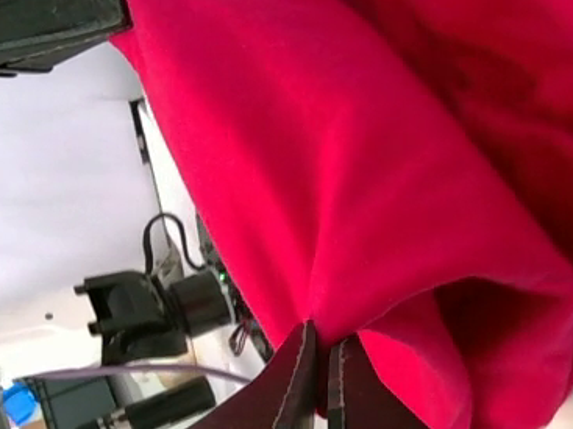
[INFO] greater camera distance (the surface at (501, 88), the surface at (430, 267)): surface at (501, 88)
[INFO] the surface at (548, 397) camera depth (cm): 18.4
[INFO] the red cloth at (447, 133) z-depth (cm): 16.6
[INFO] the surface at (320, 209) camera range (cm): 16.2
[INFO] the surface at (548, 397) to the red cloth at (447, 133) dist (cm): 9.2
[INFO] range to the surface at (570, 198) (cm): 16.3
